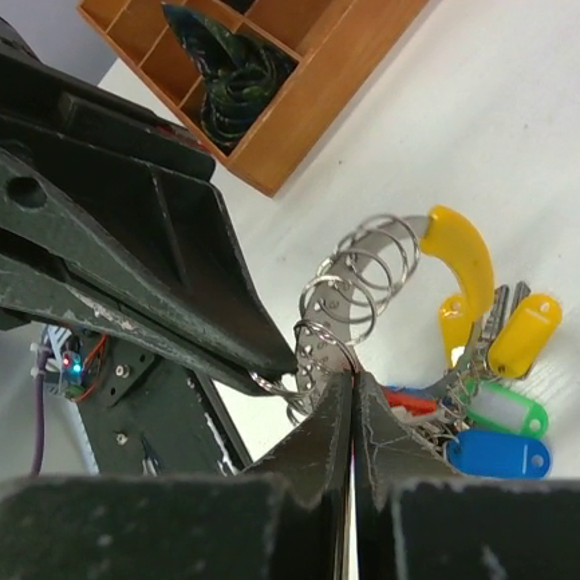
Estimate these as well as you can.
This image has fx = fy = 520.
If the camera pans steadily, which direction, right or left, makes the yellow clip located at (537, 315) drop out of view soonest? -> Left
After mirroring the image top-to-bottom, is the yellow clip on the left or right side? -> Right
